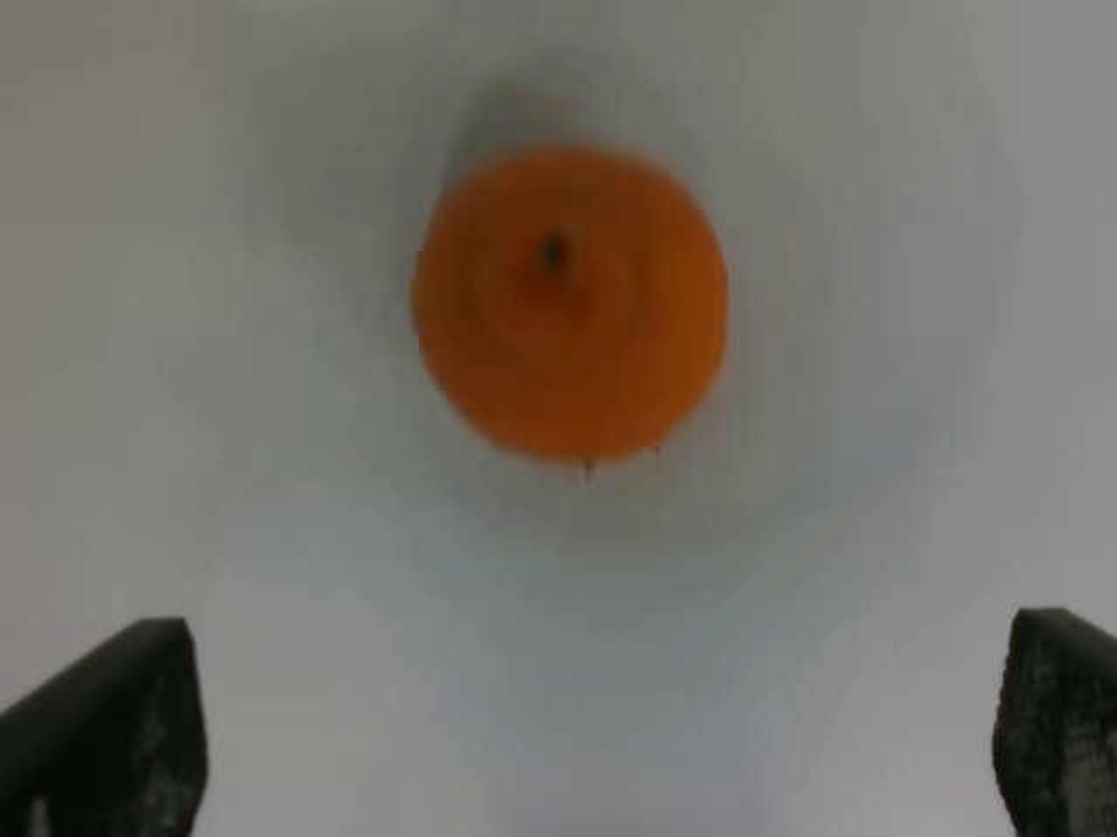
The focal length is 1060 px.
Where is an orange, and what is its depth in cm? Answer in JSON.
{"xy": [568, 297], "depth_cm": 23.6}
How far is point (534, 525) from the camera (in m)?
0.30
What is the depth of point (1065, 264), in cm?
31.1
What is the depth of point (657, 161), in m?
0.32
